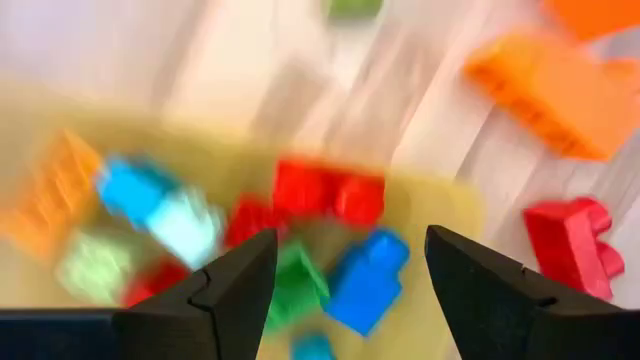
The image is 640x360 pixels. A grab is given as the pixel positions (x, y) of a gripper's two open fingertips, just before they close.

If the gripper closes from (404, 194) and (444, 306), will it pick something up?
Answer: No

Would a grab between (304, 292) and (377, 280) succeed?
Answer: No

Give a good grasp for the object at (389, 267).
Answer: [[276, 286], [412, 242]]

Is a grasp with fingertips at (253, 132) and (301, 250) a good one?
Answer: No

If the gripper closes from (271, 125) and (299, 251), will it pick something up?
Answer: No

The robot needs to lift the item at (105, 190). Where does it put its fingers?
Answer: [[251, 181], [260, 225]]

